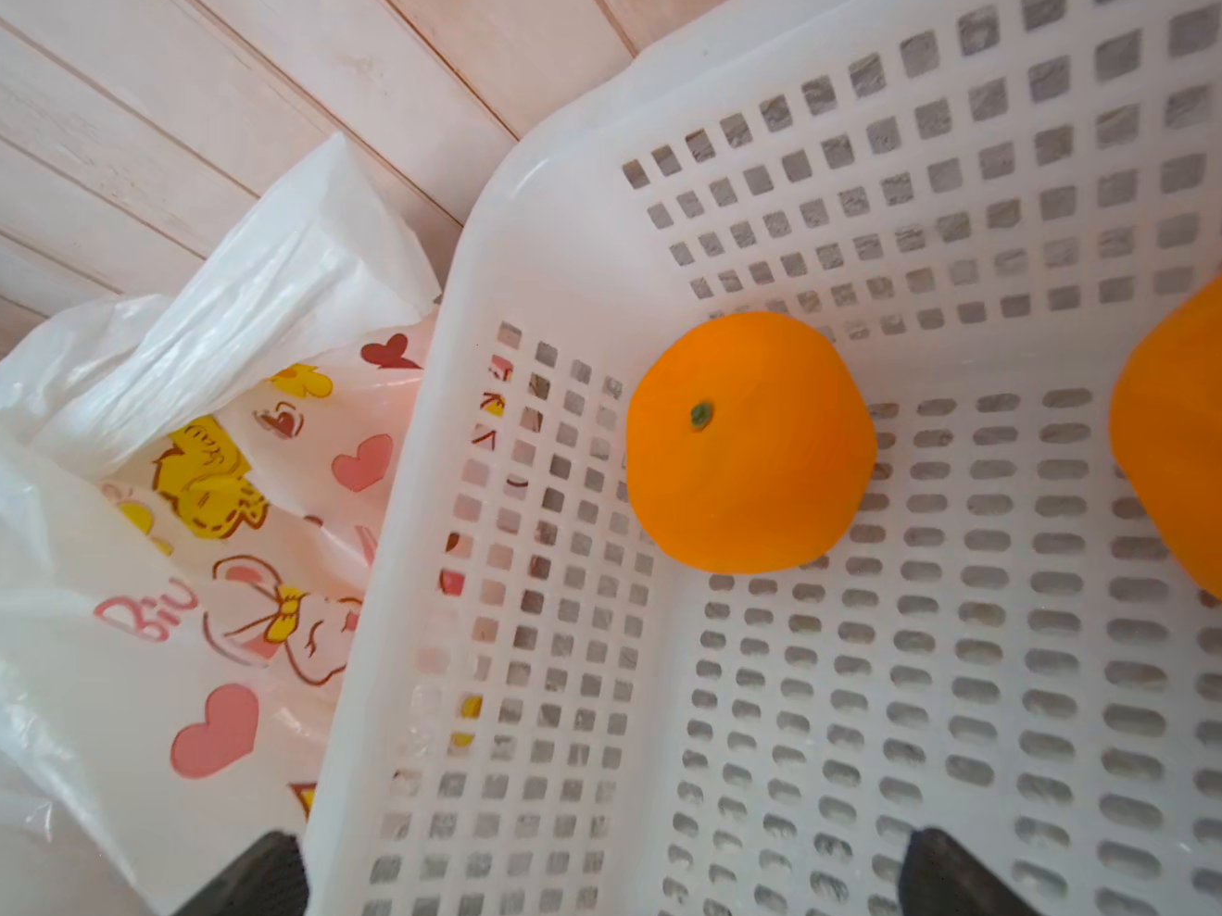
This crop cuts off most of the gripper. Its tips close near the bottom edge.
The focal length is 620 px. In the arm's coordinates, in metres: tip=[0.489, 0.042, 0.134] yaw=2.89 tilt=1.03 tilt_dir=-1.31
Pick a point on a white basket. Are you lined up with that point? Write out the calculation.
White basket: pixel (428, 505)
Where the gripper would land if lowered vertically: (859, 831)
Gap right in the picture ≈ -0.077 m
Gap up in the picture ≈ 0.079 m
Picture right, in the arm's axes = (cos(yaw), sin(yaw)) = (cos(2.89), sin(2.89)) = (-0.969, 0.249)
Picture up, in the arm's axes = (-sin(yaw), cos(yaw)) = (-0.249, -0.969)
Move = gap right × picture right + gap up × picture up = -0.077 × (-0.969, 0.249) + 0.079 × (-0.249, -0.969) = (0.055, -0.096) m
Goal = tip + move = (0.489, 0.042) + (0.055, -0.096) = (0.544, -0.054) m
Length of the move = √(0.055² + (-0.096)²) = 0.111 m
Lined up (within 0.02 m)? 0.111 ≥ 0.02, so no
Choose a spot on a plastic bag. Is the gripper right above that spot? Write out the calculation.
Plastic bag: pixel (42, 564)
Where the gripper would land if lowered vertically: (859, 831)
Gap right in the picture ≈ -0.169 m
Gap up in the picture ≈ 0.064 m
Picture right, in the arm's axes = (cos(yaw), sin(yaw)) = (cos(2.89), sin(2.89)) = (-0.969, 0.249)
Picture up, in the arm's axes = (-sin(yaw), cos(yaw)) = (-0.249, -0.969)
Move = gap right × picture right + gap up × picture up = -0.169 × (-0.969, 0.249) + 0.064 × (-0.249, -0.969) = (0.148, -0.104) m
Goal = tip + move = (0.489, 0.042) + (0.148, -0.104) = (0.637, -0.062) m
Length of the move = √(0.148² + (-0.104)²) = 0.181 m
Lined up (within 0.02 m)? 0.181 ≥ 0.02, so no
